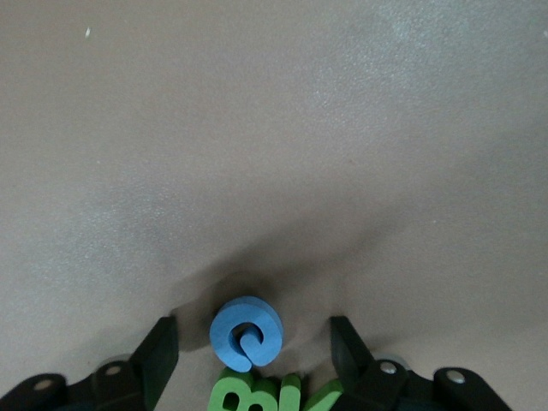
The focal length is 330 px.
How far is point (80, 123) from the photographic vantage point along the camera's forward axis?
142mm

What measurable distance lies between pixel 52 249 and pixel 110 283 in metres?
0.031

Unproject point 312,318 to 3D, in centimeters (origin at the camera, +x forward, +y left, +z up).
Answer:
(14.8, -1.6, -5.0)

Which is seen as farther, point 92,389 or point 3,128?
point 3,128

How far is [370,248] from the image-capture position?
0.140 metres

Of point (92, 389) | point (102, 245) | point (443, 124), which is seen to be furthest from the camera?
point (102, 245)

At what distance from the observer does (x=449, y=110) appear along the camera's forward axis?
0.129 meters

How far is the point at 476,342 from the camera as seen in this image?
14.3cm

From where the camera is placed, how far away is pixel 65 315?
0.158 meters

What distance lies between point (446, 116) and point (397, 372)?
0.096 m

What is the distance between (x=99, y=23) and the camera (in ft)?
0.443

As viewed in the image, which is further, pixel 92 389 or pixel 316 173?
pixel 316 173

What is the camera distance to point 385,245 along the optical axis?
0.457 ft

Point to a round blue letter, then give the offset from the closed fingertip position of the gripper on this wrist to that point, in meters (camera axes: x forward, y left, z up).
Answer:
[247, 331], offset (-0.015, 0.002, 0.003)

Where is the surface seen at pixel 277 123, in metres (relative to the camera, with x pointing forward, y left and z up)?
(0.135, -0.001, 0.034)

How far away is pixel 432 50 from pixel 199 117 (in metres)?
0.095

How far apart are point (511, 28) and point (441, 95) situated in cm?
3.3

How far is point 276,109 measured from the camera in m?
0.134
